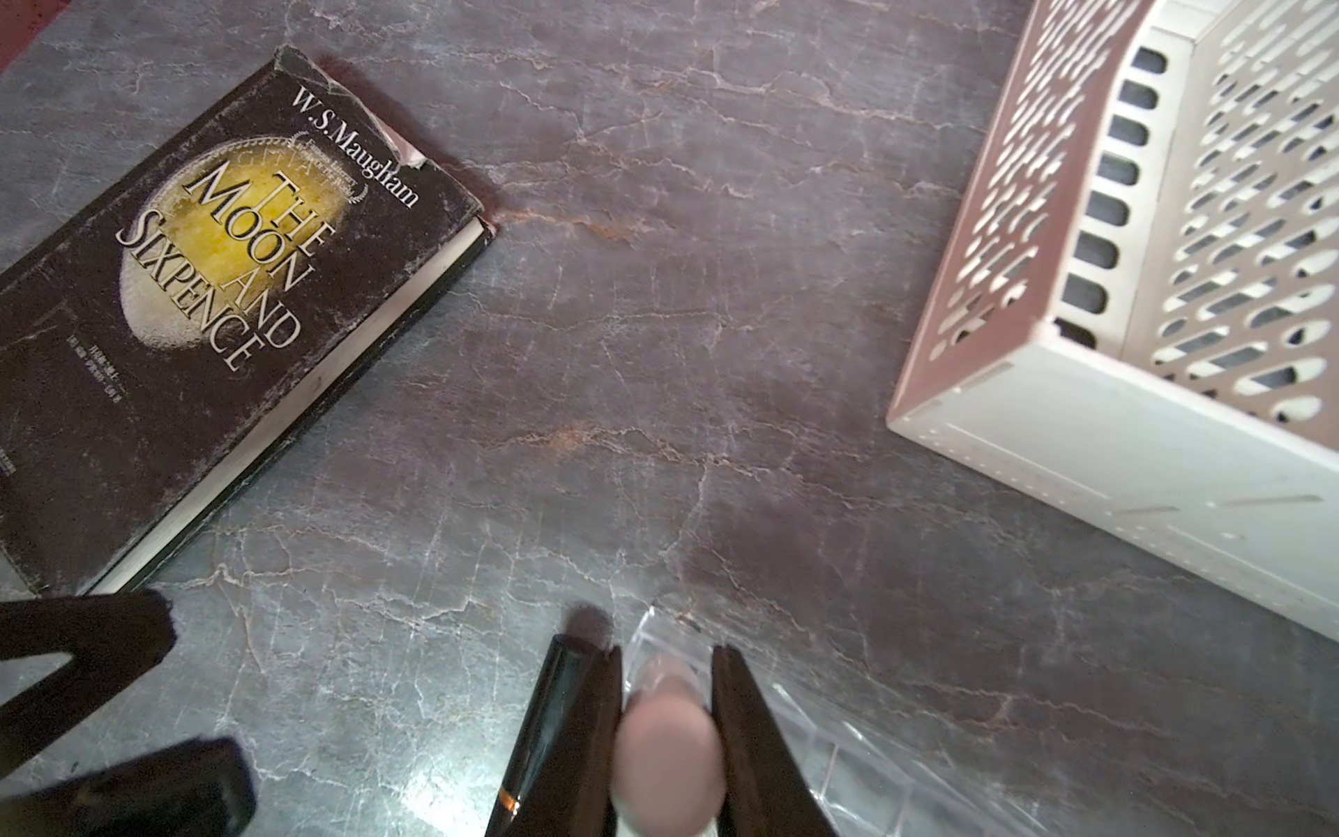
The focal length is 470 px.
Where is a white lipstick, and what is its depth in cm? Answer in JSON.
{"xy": [670, 754], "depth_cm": 7.1}
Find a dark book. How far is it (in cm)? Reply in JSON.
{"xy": [217, 304], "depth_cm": 20.5}
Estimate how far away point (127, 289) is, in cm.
20.7
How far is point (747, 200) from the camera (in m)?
0.235
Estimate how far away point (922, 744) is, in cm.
17.4
